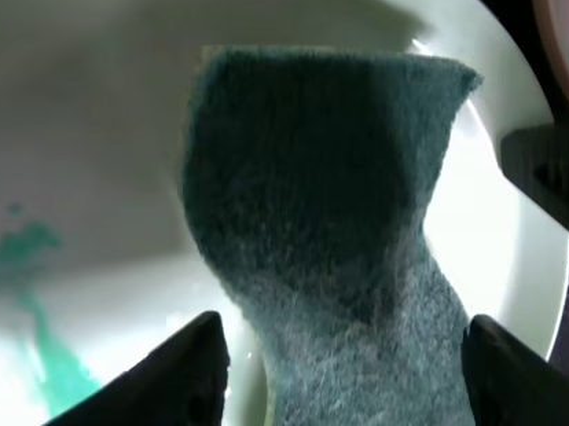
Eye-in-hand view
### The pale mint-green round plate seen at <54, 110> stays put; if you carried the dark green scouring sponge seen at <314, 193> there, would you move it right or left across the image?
left

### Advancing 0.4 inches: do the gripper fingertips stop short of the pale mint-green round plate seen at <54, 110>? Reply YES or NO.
YES

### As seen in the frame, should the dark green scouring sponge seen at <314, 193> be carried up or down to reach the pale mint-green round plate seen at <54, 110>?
up

